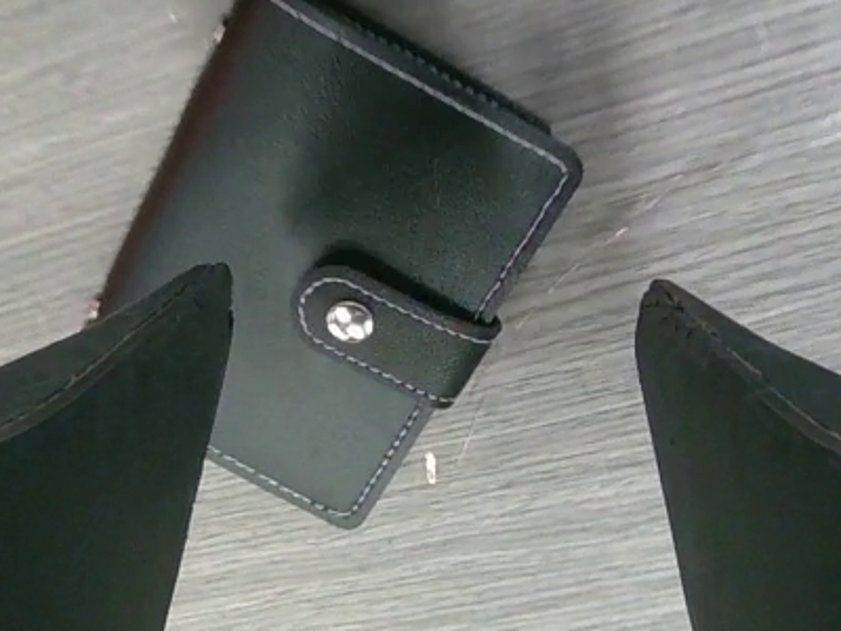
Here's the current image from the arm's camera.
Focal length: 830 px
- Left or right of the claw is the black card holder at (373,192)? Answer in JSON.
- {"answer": "left"}
